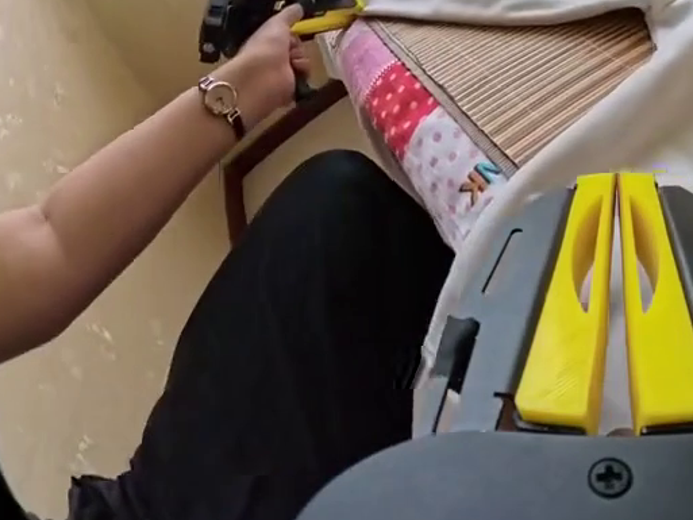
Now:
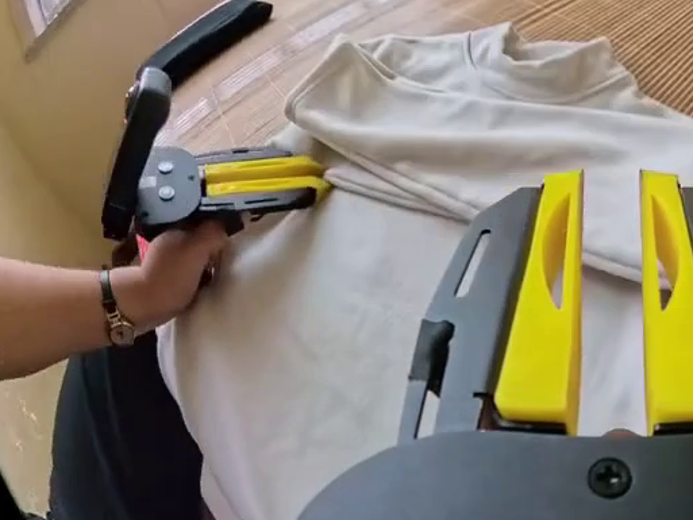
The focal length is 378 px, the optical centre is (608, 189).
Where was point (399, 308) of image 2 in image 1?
out of view
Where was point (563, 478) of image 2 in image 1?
on the gripper
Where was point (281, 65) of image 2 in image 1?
out of view
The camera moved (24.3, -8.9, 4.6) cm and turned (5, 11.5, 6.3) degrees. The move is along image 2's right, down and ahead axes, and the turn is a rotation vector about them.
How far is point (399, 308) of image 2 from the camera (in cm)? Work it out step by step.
Match in image 1: out of view, so can't triangulate
Estimated depth ≈ 22.6 cm
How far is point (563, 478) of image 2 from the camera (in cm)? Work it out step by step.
Match in image 1: it moves with the camera, so can't triangulate
Estimated depth ≈ 4.4 cm
